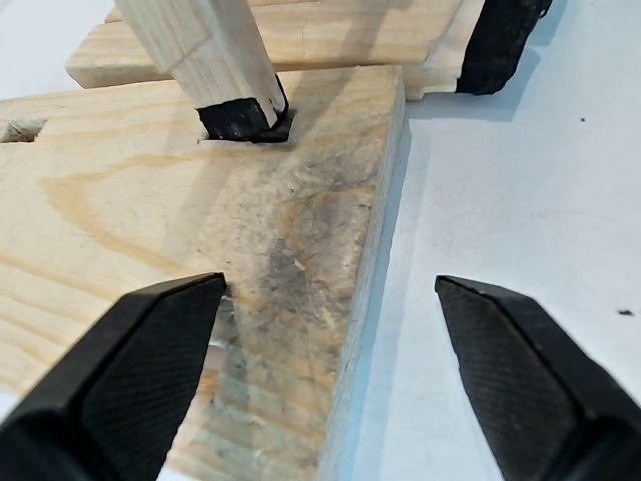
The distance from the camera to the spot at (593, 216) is 108 millimetres.
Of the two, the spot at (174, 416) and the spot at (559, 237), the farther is the spot at (559, 237).
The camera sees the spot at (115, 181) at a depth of 126 millimetres.
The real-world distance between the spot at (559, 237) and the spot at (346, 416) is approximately 98 millimetres.
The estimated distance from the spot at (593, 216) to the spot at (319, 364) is 110 millimetres.
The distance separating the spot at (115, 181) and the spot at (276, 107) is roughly 75 millimetres.
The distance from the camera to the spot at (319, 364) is 82 millimetres.
